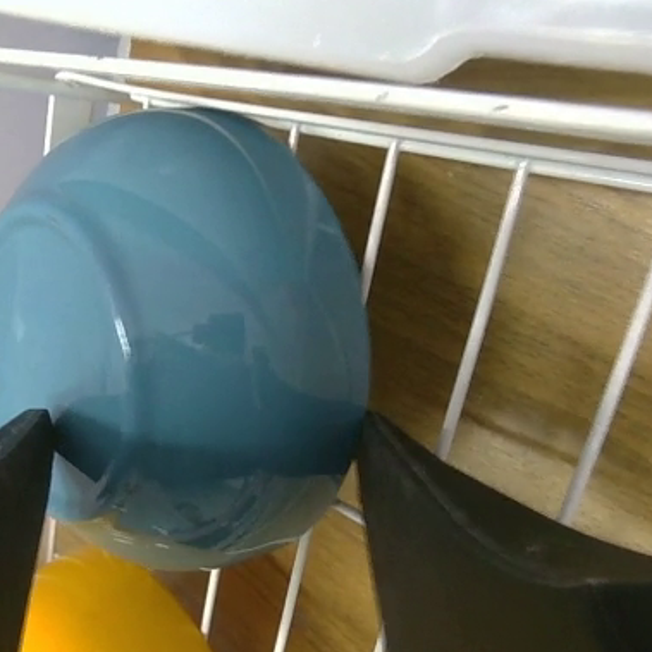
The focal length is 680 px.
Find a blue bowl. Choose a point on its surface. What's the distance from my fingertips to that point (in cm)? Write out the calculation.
Where the fingertips would meet: at (206, 428), depth ~ 14.9 cm
Blue bowl: at (167, 284), depth ~ 12.6 cm
Ahead = object depth - fingertip depth = 12.6 - 14.9 = -2.3 cm
Right of the fingertips ~ -0.6 cm
Down from the fingertips ~ -3.0 cm
Straight-line distance = sqrt(ahead**2 + right**2 + down**2) = sqrt((-2.3)**2 + (-0.6)**2 + (-3.0)**2) = 3.8 cm
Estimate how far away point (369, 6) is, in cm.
6.7
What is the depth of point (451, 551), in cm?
8.1
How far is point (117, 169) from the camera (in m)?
0.137
